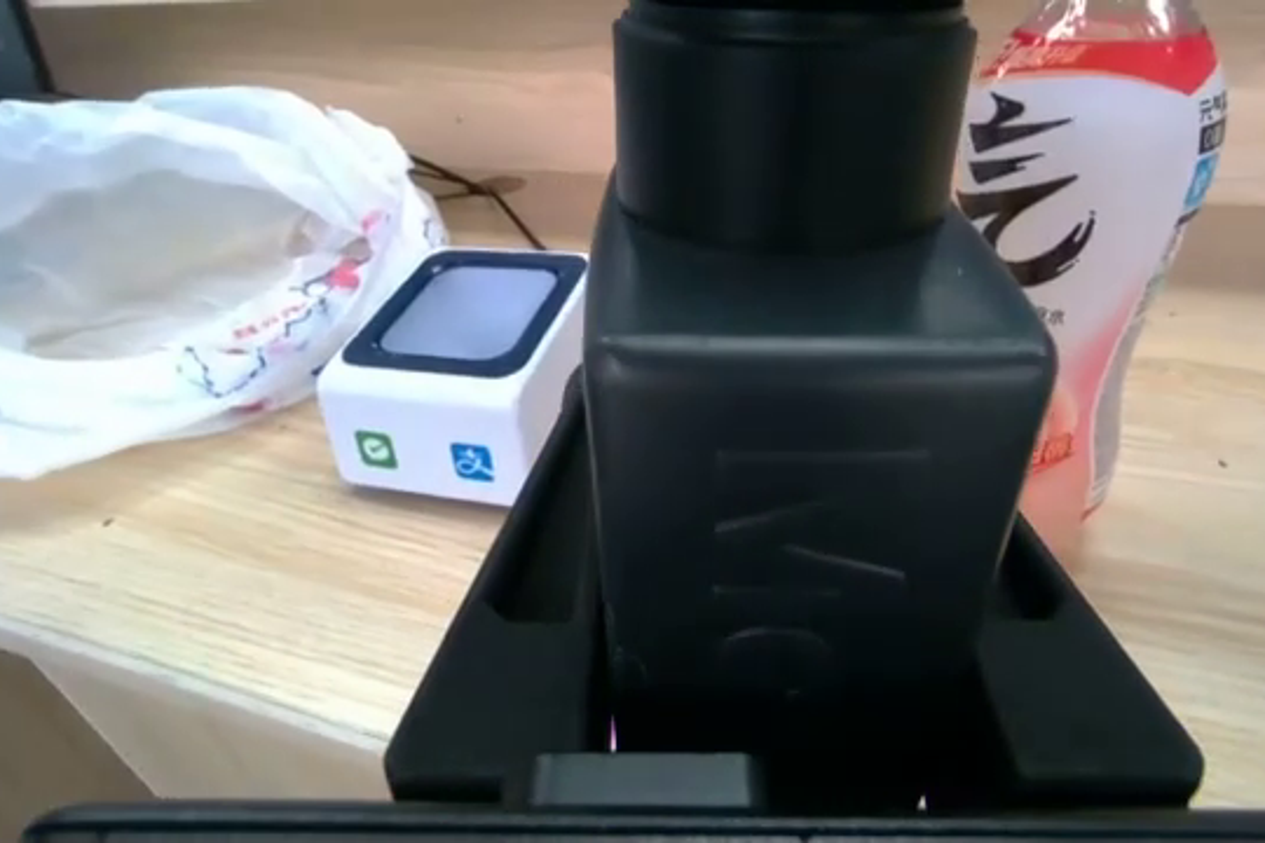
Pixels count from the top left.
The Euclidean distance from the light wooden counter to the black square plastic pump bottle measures 28.9 cm.
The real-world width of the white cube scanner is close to 9.6 cm.
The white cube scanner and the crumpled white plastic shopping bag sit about 37.9 cm from each other.
